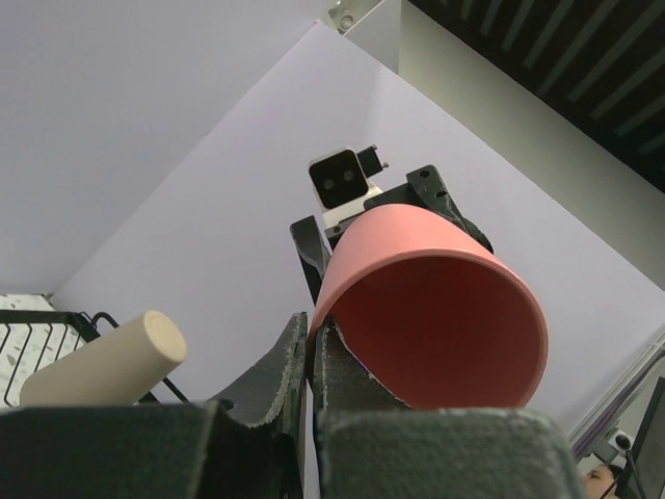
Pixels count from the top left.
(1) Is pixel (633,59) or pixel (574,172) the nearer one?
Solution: pixel (633,59)
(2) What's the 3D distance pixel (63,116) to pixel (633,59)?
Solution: 82.5 in
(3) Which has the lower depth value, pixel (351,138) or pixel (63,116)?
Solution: pixel (63,116)
